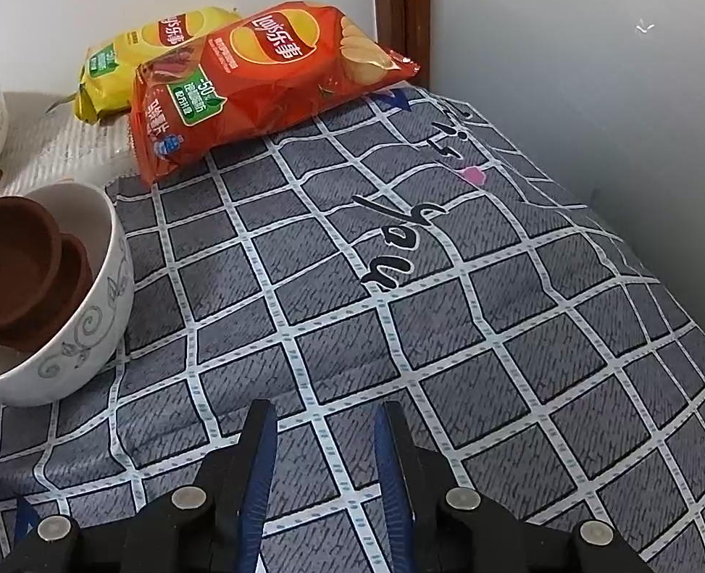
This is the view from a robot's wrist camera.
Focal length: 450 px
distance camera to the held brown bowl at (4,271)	7 in
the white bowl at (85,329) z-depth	6 in
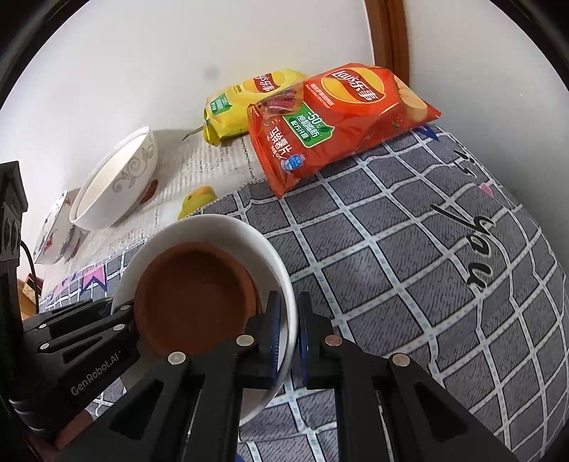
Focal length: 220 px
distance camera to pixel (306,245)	6 in
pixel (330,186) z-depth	7 in
